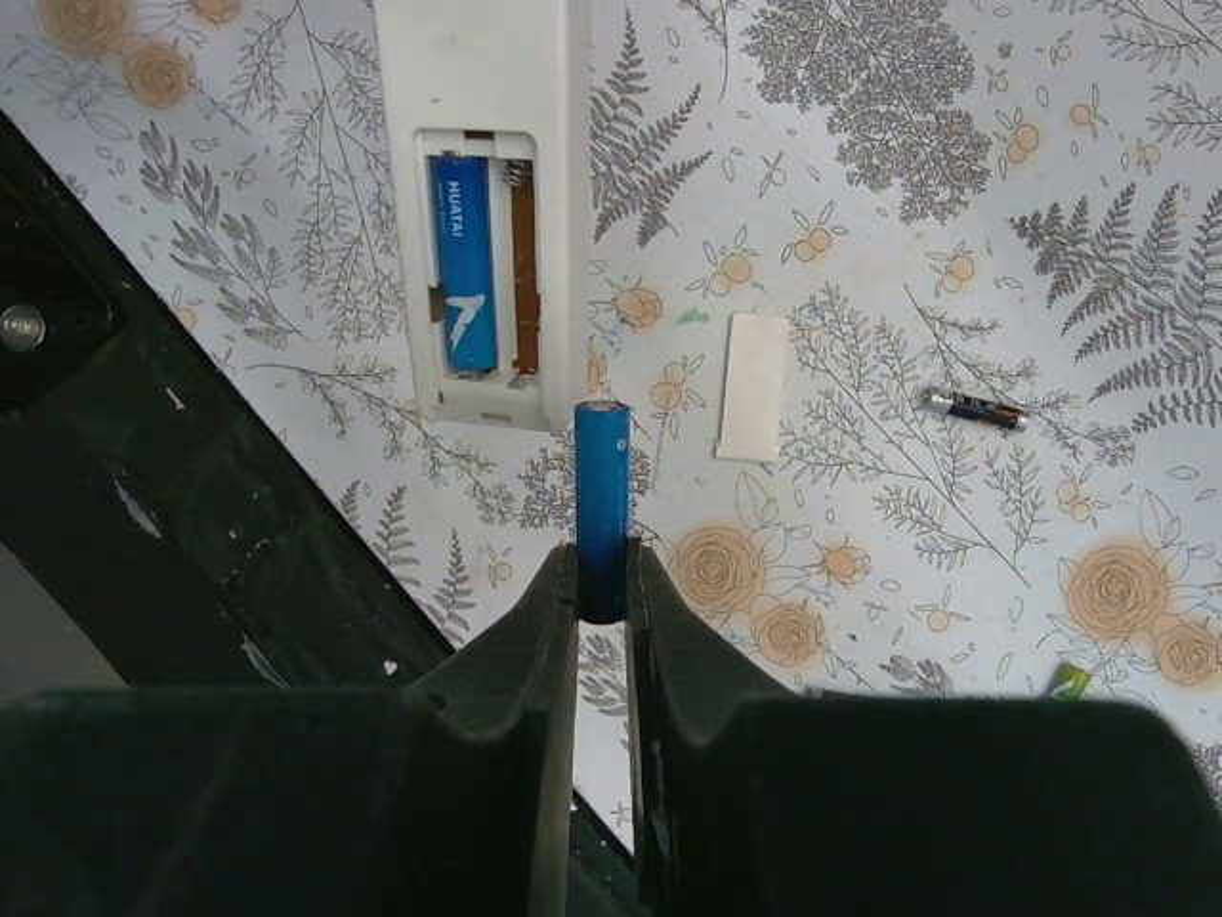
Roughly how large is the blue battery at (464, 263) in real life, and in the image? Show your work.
Physical size ≈ 4.2 cm
Edge pixels: (459, 158), (471, 371)
Size in pixels = √((471 − 459)² + (371 − 158)²) = 213 px
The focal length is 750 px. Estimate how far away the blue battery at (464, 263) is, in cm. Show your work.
Distance from the camera = focal length × physical size ÷ size in pixels = 750 × 4.2 ÷ 213 = 14.8 cm
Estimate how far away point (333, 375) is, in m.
0.32
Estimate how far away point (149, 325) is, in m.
0.33
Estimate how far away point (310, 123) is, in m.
0.32
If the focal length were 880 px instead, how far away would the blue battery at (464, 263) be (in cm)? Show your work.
Distance from the camera = focal length × physical size ÷ size in pixels = 880 × 4.2 ÷ 213 = 17.4 cm
